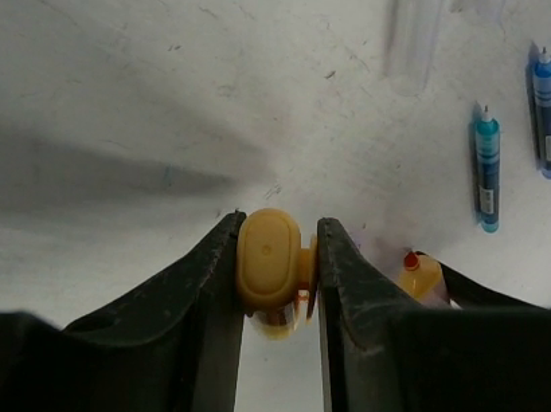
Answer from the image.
> Is the orange cap at column 272, row 266 positioned less than 0.056 m from the arm's fingertips?
A. Yes B. No
A.
